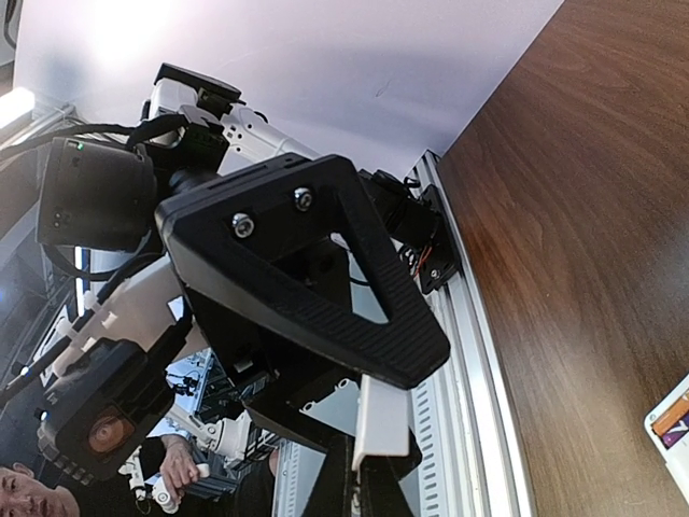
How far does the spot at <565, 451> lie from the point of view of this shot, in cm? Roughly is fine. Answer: around 21 cm
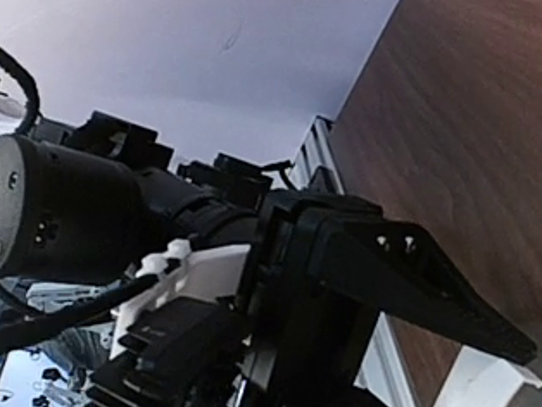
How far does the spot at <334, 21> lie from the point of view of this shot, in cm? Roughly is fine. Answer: around 67 cm
